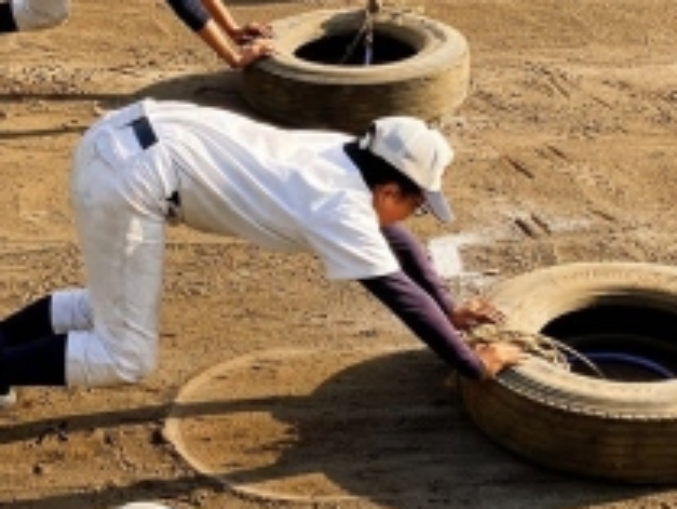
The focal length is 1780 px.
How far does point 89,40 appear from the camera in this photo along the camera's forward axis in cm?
1247

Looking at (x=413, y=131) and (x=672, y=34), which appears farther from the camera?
(x=672, y=34)

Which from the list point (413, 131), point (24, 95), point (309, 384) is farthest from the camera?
point (24, 95)

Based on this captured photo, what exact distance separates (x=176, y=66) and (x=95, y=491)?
495 cm

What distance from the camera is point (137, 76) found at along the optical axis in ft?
39.0

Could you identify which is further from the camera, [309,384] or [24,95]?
[24,95]

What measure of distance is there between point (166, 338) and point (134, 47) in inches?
159

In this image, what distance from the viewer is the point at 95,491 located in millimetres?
7635

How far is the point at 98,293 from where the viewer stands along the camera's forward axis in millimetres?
7551

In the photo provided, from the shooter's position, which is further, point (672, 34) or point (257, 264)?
point (672, 34)

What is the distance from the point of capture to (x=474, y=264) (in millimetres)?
9419

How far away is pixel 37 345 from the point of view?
7577 mm

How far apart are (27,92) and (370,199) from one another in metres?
4.97

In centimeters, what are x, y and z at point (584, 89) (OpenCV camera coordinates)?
(160, -108, 1157)

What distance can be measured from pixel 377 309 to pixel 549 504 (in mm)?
1894

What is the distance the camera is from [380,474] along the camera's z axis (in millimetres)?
7733

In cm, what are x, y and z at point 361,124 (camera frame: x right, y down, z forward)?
(14, -78, 1069)

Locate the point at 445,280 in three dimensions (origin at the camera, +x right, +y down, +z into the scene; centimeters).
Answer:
(56, 13, 924)

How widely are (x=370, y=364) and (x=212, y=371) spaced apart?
2.51ft

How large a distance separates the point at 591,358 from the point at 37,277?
2.97 m

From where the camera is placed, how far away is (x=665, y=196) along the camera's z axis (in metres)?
10.1

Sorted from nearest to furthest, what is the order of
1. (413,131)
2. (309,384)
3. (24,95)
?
(413,131) → (309,384) → (24,95)

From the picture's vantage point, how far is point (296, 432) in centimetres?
805
